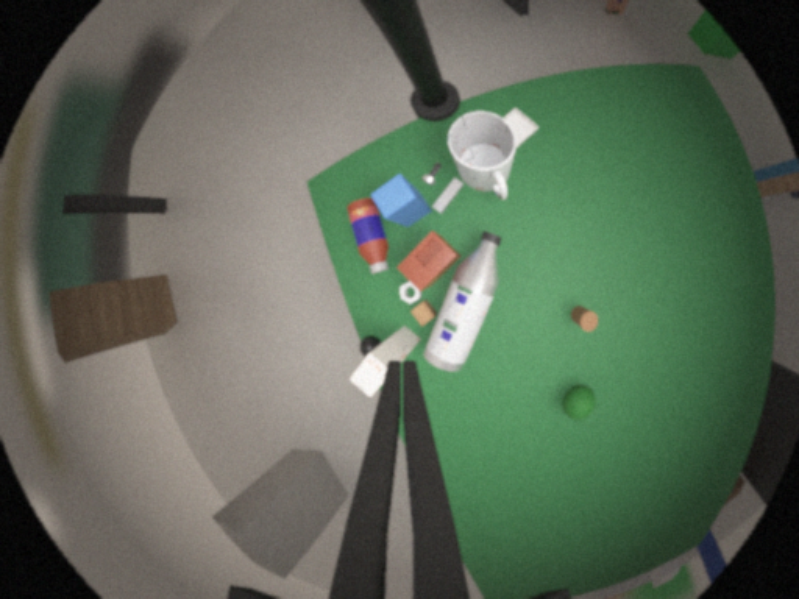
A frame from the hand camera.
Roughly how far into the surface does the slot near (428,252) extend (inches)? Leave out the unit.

0.4

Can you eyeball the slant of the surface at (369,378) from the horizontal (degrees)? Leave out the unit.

1

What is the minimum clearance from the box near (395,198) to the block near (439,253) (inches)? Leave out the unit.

1.7

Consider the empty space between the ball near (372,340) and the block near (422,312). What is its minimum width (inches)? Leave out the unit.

3.2

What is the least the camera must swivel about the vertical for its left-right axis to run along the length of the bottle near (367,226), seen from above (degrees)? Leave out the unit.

73

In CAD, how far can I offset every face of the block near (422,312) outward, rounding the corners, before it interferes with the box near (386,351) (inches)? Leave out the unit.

1.1

